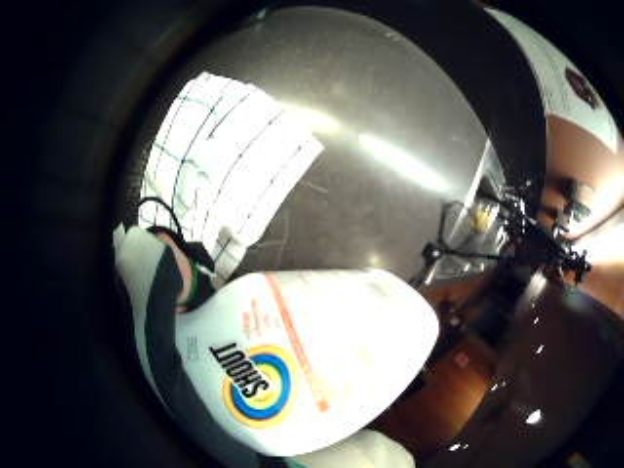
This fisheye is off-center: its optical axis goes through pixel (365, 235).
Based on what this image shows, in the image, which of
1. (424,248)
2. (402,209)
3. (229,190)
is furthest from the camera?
(424,248)

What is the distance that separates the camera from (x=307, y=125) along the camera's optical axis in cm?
17.1

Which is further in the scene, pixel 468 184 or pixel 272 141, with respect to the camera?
pixel 468 184

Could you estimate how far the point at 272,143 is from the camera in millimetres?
154

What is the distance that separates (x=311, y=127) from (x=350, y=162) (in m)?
0.080

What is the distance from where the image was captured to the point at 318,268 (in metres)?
0.275

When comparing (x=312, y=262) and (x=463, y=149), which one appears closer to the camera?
(x=312, y=262)

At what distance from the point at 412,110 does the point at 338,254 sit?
1.013 ft

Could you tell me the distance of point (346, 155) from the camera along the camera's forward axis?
21.8 cm

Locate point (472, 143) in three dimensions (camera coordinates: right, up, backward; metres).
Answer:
(0.323, 0.280, -0.357)

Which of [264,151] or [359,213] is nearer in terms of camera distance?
[264,151]

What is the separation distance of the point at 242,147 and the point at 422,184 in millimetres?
329

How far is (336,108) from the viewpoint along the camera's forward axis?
0.176 meters

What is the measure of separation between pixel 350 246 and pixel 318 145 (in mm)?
183

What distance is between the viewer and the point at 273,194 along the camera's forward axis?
0.598ft

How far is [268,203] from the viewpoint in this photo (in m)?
0.180

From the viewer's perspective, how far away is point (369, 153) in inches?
9.21

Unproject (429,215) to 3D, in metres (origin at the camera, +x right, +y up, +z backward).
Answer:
(0.160, 0.051, -0.378)

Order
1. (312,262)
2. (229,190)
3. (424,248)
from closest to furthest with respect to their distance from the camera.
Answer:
(229,190)
(312,262)
(424,248)

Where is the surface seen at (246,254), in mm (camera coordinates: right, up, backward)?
(-187, -29, -204)

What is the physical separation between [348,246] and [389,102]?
0.270 metres

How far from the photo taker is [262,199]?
0.177m

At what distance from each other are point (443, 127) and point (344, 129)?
244 mm
